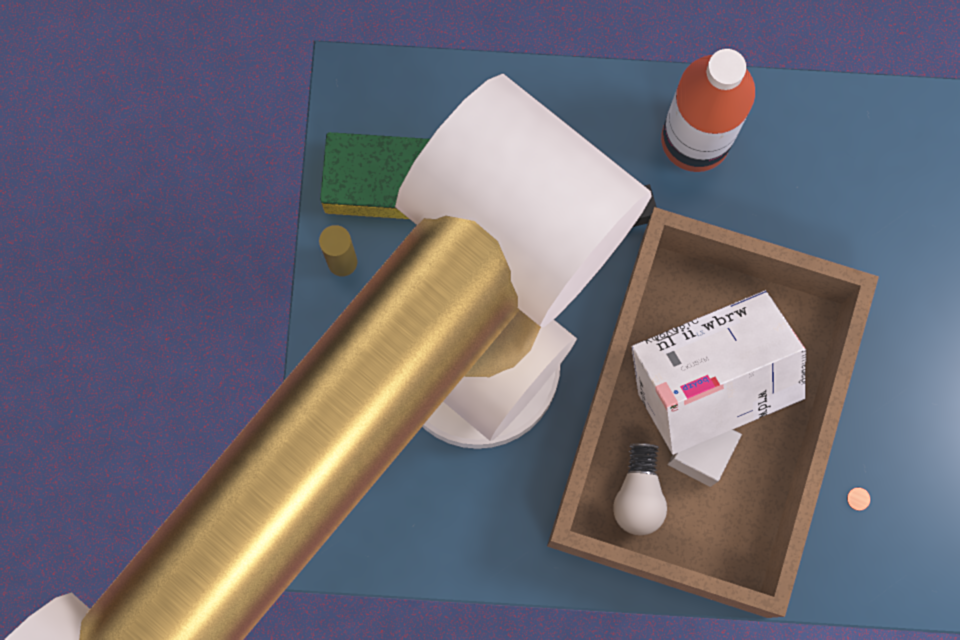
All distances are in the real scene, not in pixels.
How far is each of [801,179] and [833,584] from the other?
36.7 cm

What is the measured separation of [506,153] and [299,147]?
1.509 metres

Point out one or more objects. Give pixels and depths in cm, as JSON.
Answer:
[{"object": "bulb", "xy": [641, 493], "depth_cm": 129.8}, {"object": "cylinder", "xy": [338, 250], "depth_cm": 131.1}]

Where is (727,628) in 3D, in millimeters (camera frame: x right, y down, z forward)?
(362, 451, 2239)

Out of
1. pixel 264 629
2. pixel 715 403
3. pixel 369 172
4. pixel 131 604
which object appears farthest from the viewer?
pixel 264 629

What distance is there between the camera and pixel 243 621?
3.018ft

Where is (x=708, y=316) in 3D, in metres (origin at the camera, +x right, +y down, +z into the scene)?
(0.191, -0.003, 1.276)

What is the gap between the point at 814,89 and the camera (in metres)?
1.422

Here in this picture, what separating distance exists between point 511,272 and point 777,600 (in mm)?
470

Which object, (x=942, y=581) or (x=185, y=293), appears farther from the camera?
(x=185, y=293)

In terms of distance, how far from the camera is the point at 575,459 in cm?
129.8

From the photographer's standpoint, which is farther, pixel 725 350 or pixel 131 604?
pixel 725 350

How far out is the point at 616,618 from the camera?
2241 mm

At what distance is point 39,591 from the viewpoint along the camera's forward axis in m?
2.247

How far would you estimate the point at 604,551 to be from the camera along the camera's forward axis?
49.59 inches

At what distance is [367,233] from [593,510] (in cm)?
32.2

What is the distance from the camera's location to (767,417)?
1355 millimetres

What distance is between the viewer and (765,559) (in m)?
1.330
